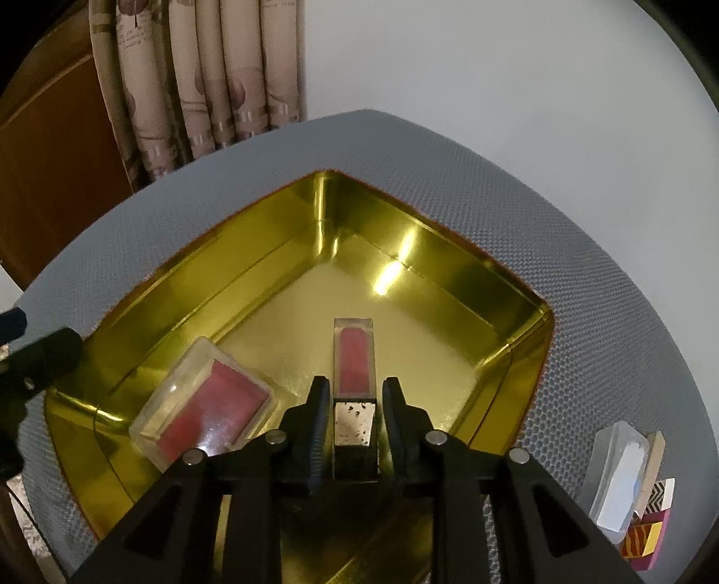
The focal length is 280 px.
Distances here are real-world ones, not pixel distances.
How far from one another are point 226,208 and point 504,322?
23.8 centimetres

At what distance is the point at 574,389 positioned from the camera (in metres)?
0.142

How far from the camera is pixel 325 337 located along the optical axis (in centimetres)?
15.3

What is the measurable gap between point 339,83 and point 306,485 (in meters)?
0.609

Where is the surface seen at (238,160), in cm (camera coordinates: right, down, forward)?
(-13.7, -16.7, 26.2)

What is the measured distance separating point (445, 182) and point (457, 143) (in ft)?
0.442

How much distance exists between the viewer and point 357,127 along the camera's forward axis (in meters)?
0.323

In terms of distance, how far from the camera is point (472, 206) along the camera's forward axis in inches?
9.28

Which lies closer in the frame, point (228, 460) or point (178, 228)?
point (228, 460)

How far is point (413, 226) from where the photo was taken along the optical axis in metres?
0.160

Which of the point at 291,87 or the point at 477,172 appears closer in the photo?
the point at 477,172

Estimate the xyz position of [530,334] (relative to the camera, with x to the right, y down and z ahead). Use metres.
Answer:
(0.107, 0.017, 0.147)

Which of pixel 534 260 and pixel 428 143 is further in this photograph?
pixel 428 143

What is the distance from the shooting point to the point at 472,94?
276mm

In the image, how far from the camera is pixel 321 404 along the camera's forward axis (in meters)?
0.095

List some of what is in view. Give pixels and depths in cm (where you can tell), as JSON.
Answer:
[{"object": "speckled metallic cap", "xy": [354, 424], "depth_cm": 9.5}, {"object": "shiny gold rectangular metal tin", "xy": [454, 273], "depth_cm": 16.4}, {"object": "pink inset", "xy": [205, 400]}]

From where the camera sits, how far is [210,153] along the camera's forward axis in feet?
1.566

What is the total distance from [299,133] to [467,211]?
0.236 meters
